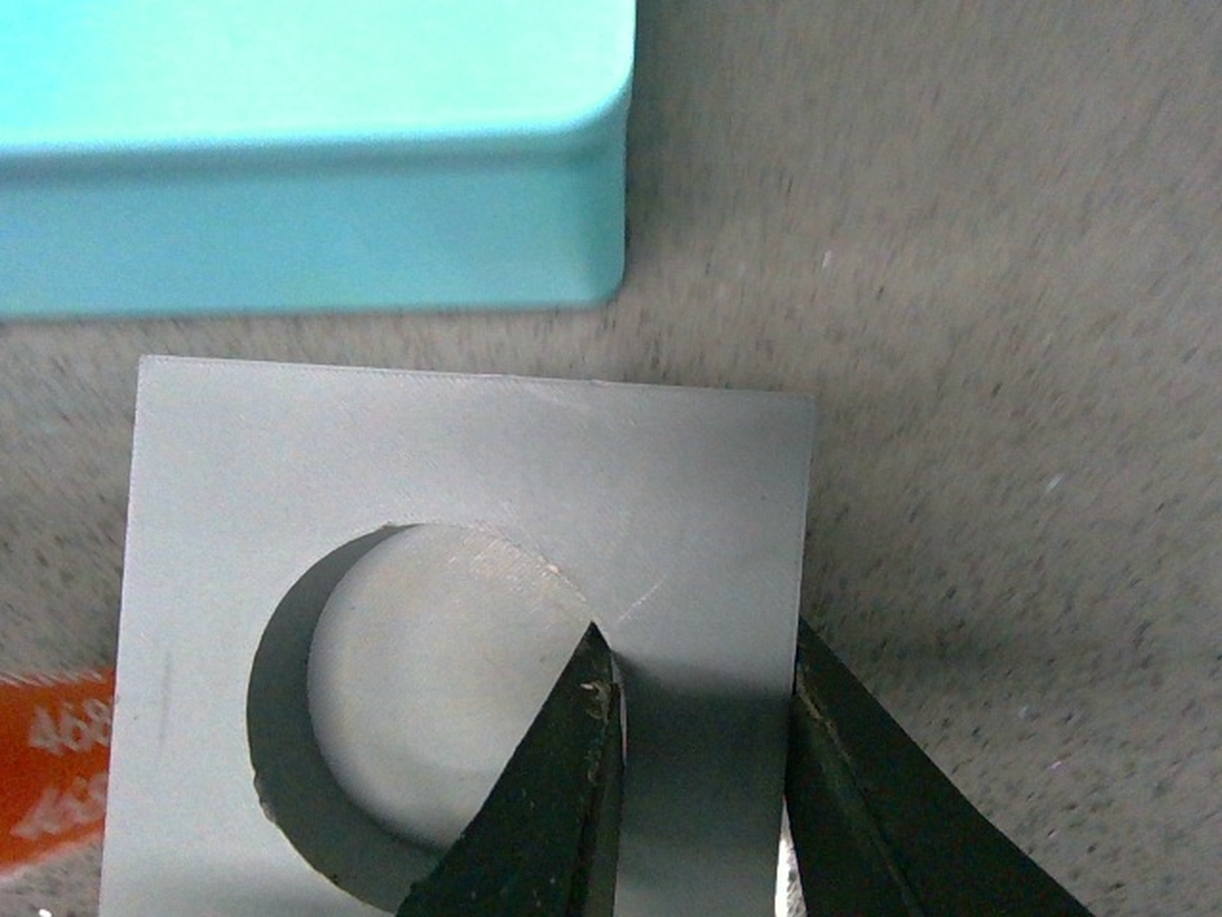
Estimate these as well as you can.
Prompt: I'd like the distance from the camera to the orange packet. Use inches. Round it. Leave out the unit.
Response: 7

